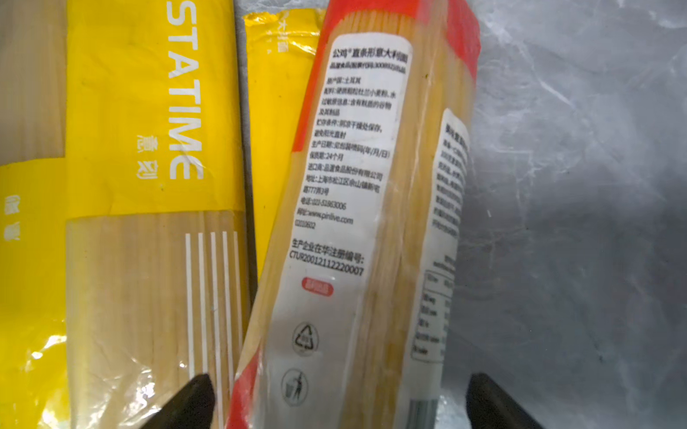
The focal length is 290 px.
Tell me the depth offset from the point at column 77, row 335 to the point at column 158, row 94.

2.7 centimetres.

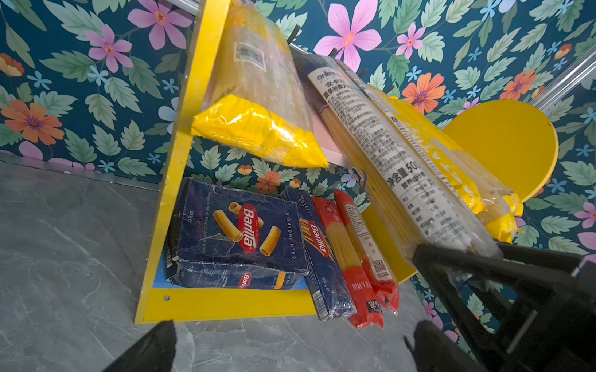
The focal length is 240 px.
Tell me the depth offset from the point at column 489, row 209 to the point at column 347, row 27.

18.3 centimetres.

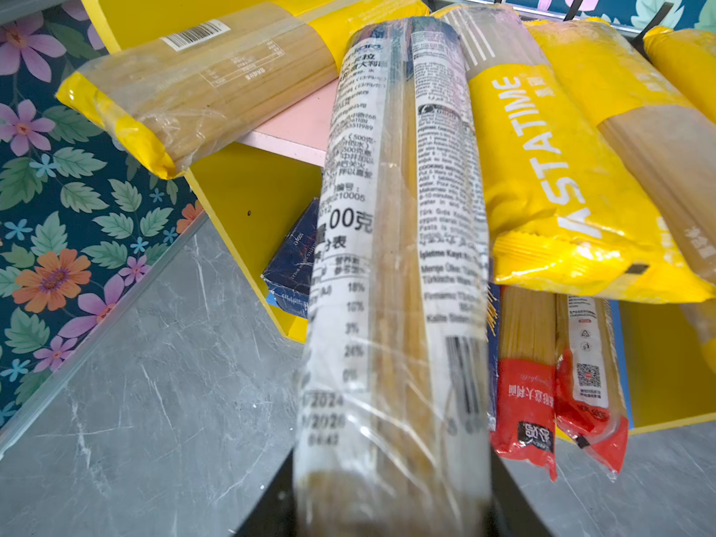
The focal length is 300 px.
Tell me the depth offset from the point at column 555, row 89 to the point at column 566, row 359.

18.2 centimetres.

